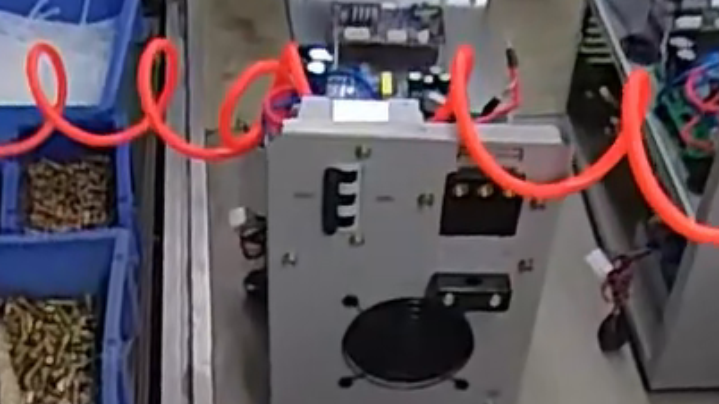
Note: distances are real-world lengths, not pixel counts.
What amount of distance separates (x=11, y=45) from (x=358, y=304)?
598 millimetres

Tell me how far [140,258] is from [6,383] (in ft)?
0.527

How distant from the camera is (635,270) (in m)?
0.819

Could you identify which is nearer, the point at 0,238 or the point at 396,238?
the point at 396,238

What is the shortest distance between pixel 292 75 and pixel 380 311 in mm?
168

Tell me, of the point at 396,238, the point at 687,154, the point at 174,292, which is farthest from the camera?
the point at 174,292

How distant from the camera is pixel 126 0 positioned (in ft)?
3.616

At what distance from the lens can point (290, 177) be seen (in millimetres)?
616

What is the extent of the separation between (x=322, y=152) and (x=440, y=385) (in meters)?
0.222

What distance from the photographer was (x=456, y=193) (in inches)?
24.51

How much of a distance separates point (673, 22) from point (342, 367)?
1.358 ft

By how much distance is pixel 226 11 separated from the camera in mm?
1243

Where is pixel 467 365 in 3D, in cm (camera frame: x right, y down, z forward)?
(7.6, 11.4, 72.4)

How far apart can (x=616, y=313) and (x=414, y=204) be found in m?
0.289

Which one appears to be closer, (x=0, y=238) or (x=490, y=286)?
(x=490, y=286)

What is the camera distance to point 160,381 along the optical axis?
0.821 metres

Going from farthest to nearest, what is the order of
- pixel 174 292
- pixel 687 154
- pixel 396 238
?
pixel 174 292, pixel 687 154, pixel 396 238

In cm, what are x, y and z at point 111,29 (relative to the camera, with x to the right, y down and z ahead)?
(-25.9, -18.1, 110.9)

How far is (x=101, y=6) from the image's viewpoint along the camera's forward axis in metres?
1.119

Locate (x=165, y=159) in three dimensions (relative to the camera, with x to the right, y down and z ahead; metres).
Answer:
(-0.170, -0.037, 0.928)

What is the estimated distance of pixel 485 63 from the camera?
4.141 ft

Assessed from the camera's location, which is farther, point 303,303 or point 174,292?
point 174,292

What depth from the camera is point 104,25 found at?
111.5 cm
